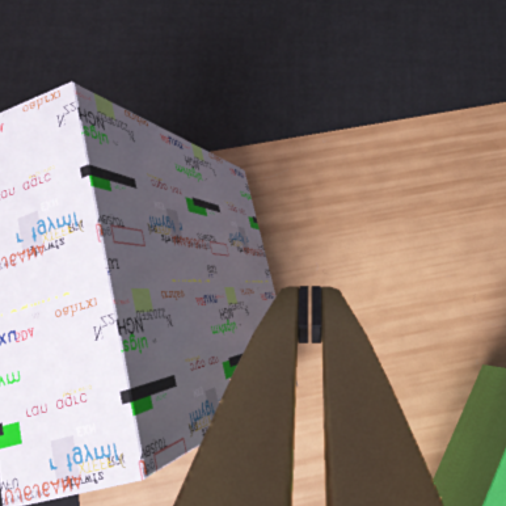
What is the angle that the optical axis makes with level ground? 81 deg.
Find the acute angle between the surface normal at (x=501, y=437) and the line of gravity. 90 deg.
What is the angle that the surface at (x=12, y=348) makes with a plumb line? 71 deg.
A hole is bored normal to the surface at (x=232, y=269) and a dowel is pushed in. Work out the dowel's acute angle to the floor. 19 deg.
